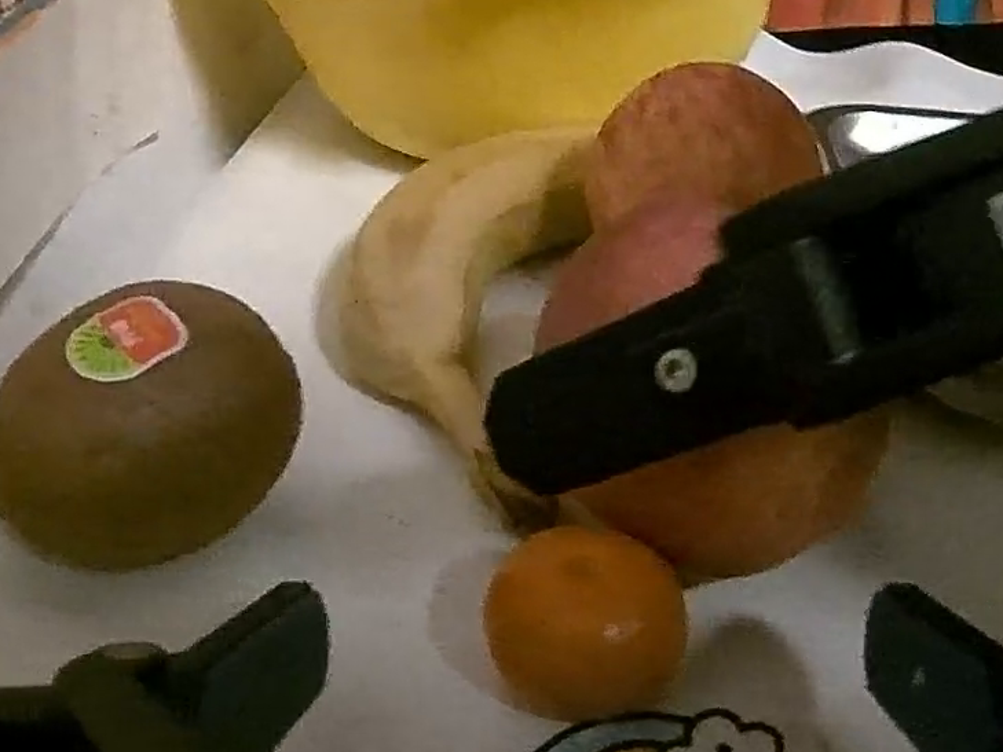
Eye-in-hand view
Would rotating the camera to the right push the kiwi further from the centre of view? yes
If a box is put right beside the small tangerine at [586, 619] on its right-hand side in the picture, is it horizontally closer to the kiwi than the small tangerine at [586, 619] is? no
